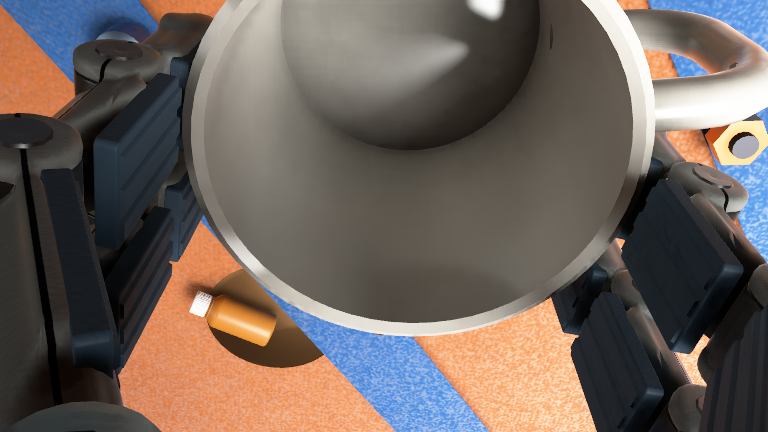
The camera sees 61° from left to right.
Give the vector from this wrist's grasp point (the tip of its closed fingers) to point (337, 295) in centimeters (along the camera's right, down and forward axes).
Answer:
(-1.4, 2.6, 0.2)

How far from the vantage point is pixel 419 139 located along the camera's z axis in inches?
8.52

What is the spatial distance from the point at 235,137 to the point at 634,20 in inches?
4.29

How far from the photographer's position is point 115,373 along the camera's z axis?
69 millimetres

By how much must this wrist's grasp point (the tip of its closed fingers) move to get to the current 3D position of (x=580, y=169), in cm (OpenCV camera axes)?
(4.2, -0.3, 0.2)

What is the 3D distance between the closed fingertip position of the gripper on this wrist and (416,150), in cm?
7.1

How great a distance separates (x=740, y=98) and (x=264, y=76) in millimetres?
114

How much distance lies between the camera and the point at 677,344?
10.9 cm

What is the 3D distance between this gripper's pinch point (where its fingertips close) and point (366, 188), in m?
0.046

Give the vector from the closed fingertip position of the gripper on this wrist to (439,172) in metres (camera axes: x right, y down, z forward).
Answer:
(0.014, -0.006, 0.055)

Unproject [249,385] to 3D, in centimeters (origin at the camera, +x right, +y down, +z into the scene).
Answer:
(-16.1, 20.3, 78.2)

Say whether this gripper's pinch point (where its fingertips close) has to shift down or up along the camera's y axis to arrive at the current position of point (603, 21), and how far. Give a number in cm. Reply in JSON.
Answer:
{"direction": "up", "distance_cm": 2.6}

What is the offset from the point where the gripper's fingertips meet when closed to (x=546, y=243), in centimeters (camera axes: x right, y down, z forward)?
(3.4, 1.4, 0.1)

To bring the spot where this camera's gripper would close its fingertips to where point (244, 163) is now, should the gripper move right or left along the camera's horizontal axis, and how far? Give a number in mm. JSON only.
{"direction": "left", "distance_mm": 36}

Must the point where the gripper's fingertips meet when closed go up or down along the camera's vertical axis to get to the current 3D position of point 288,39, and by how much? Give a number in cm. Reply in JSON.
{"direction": "up", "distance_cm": 4.6}

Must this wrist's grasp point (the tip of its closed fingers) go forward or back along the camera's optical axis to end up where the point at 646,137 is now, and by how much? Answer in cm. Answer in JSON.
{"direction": "back", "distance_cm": 2.7}

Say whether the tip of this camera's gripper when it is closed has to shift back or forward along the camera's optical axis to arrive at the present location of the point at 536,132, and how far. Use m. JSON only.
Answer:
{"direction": "forward", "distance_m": 0.033}

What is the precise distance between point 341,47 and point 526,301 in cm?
10.1

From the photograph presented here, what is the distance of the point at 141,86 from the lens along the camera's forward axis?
10.7 cm

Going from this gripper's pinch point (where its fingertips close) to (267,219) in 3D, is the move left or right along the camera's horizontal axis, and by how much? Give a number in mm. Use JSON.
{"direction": "left", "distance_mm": 31}
